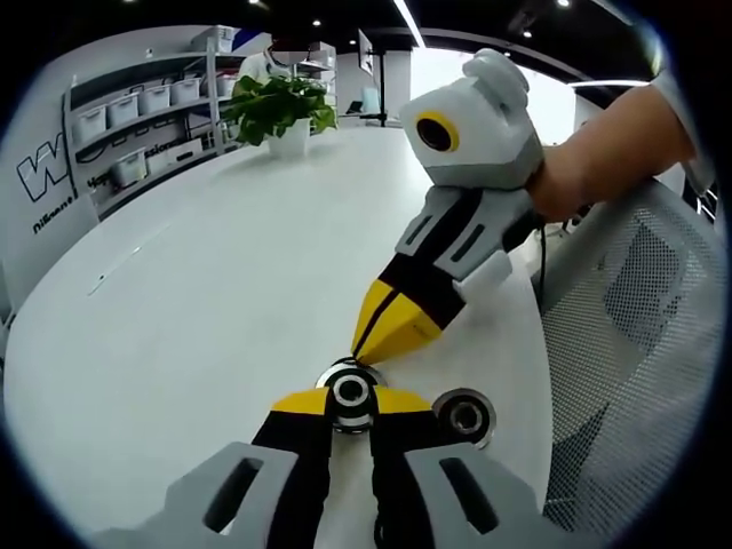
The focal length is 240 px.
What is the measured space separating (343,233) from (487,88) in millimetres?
231

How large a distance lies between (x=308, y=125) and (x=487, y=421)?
2.729ft

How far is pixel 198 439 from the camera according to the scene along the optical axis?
0.105m

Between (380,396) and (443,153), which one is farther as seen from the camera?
(443,153)

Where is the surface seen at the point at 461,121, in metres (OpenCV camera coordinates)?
(0.050, -0.078, 0.095)

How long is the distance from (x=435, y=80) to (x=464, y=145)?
578.7 centimetres

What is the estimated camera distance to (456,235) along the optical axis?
152 millimetres

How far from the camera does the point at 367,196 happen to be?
1.295 feet

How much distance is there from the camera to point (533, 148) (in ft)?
0.312

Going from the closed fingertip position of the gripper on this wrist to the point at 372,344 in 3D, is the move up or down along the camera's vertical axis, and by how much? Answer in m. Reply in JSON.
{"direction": "up", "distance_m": 0.023}

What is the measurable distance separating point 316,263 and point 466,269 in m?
0.169

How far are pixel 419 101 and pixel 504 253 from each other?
9.4 cm

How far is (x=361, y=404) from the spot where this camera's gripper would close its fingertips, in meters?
0.010

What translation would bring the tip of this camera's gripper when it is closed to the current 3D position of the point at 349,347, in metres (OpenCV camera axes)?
(-0.012, -0.009, 0.055)

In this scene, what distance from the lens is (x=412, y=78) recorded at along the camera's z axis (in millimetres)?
3884

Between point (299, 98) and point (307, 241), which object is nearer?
point (307, 241)

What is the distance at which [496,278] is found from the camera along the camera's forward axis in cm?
10.5

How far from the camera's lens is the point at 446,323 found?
0.392 feet

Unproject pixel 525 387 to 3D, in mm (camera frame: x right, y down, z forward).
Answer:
(121, 80, 135)

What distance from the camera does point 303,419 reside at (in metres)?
0.077

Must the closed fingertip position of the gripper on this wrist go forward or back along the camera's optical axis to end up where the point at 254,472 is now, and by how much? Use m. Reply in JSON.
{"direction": "back", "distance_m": 0.067}

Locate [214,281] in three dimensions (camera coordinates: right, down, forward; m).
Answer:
(-0.157, 0.003, 0.225)

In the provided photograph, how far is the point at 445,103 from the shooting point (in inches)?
3.66

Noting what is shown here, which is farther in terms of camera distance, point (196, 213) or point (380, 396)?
point (196, 213)

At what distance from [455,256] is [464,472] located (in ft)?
0.326

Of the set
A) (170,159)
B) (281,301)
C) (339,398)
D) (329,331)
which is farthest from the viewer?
(170,159)

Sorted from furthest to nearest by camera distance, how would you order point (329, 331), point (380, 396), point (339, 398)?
1. point (329, 331)
2. point (339, 398)
3. point (380, 396)
